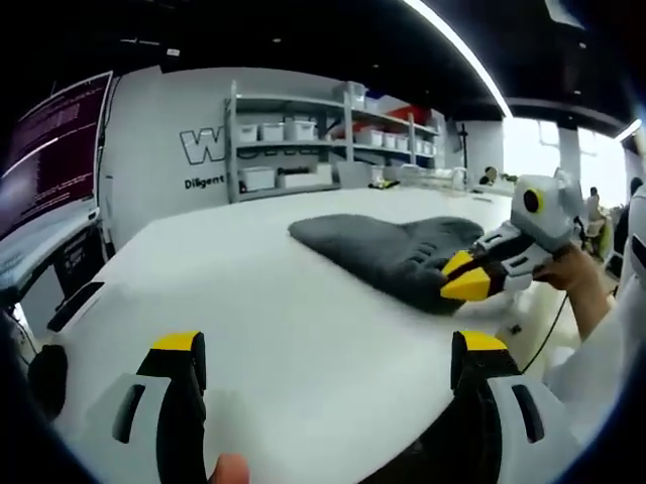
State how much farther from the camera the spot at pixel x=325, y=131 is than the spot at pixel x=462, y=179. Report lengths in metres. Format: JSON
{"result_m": 1.936}
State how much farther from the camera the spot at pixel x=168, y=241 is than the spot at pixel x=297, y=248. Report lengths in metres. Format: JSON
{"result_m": 0.089}
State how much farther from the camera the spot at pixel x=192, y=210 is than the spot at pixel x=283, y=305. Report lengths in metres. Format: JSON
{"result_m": 2.099}
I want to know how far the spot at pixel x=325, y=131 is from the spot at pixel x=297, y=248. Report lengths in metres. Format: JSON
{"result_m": 3.237}
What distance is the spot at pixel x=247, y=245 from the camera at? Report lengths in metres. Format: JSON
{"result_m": 0.409}
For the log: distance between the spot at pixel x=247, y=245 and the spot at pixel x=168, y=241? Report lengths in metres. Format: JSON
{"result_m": 0.288}
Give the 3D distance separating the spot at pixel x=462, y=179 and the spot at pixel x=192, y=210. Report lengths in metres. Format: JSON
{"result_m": 2.851}
